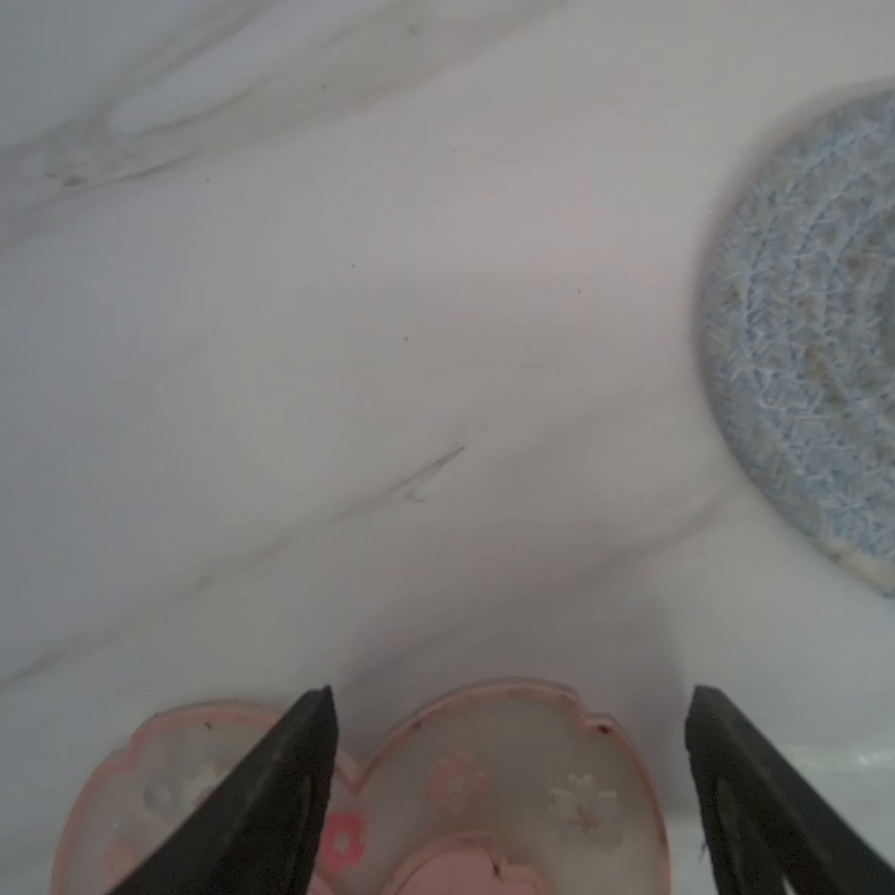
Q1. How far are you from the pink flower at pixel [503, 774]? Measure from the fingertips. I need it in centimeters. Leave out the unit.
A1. 1.4

